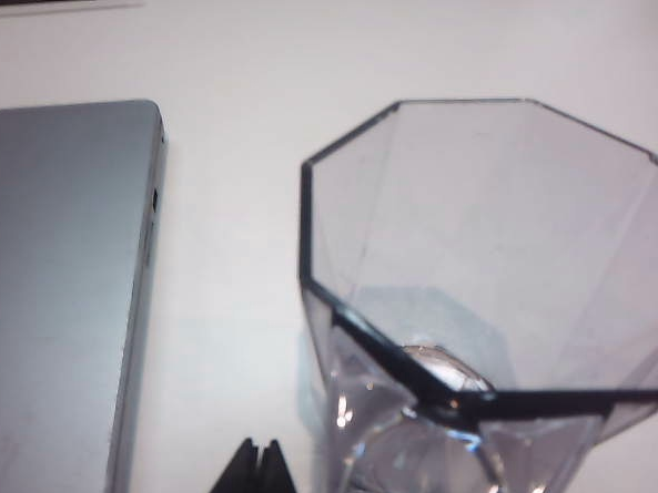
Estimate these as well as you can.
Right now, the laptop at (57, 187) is 7 in from the gripper tips.
